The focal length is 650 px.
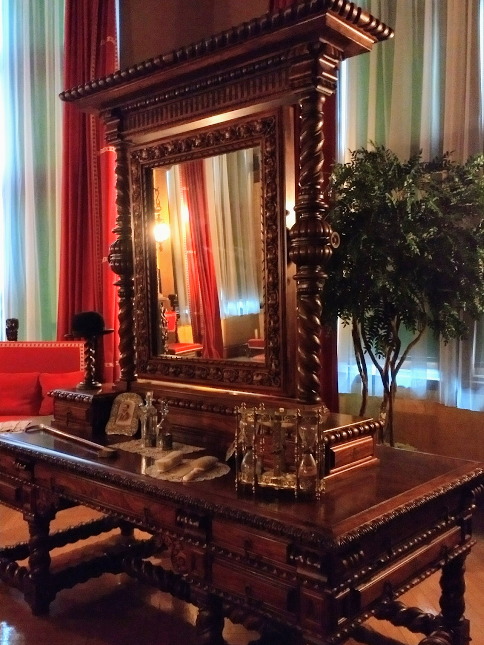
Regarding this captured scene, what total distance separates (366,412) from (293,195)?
2.26 m

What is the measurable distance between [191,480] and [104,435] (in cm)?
71

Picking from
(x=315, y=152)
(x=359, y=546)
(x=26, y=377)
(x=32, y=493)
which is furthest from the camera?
(x=26, y=377)

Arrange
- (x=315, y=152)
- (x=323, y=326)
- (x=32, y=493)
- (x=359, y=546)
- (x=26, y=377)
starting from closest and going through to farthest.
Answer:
1. (x=359, y=546)
2. (x=315, y=152)
3. (x=32, y=493)
4. (x=323, y=326)
5. (x=26, y=377)

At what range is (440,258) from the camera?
3.13 meters

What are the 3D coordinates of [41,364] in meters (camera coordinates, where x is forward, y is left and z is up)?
(4.66, 1.45, -0.31)

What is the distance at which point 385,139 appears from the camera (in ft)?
12.9

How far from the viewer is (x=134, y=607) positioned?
8.80 feet

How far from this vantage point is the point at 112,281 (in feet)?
15.7

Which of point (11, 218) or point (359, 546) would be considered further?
point (11, 218)

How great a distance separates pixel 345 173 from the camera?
3.21 m

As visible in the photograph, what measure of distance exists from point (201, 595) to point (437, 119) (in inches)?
116

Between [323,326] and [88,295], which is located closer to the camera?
[323,326]

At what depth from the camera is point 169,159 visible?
8.21 ft

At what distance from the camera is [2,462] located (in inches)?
102

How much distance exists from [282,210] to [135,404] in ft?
3.14

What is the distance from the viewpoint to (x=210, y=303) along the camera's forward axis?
242 centimetres

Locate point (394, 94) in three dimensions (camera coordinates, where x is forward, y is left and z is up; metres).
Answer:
(3.84, -0.89, 1.33)

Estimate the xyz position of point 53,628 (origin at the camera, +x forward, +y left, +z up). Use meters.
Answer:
(2.48, 0.73, -1.18)

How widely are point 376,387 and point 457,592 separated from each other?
6.40ft

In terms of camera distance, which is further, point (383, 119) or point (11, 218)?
point (11, 218)

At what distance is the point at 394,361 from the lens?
3357mm

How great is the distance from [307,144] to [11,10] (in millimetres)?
4031
